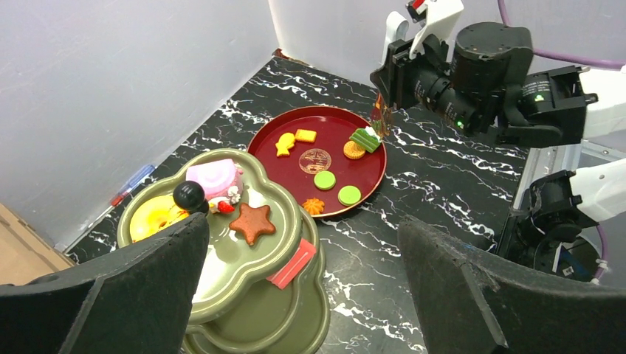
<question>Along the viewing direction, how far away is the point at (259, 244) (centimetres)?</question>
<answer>34 cm</answer>
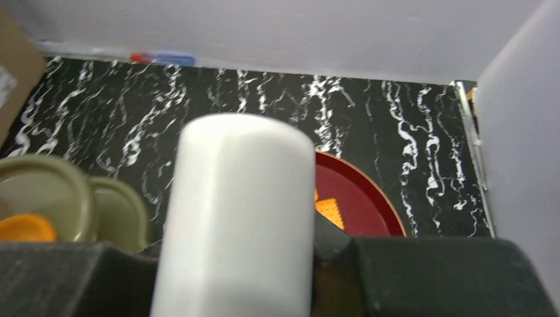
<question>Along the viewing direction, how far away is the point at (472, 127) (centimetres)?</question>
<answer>48 cm</answer>
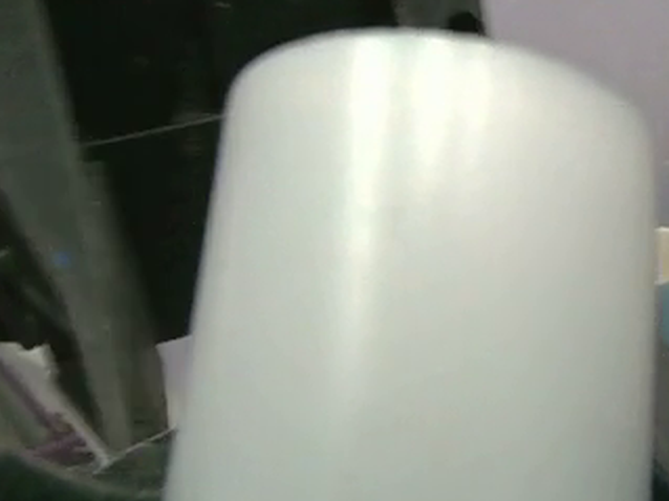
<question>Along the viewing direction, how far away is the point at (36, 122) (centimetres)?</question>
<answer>18 cm</answer>
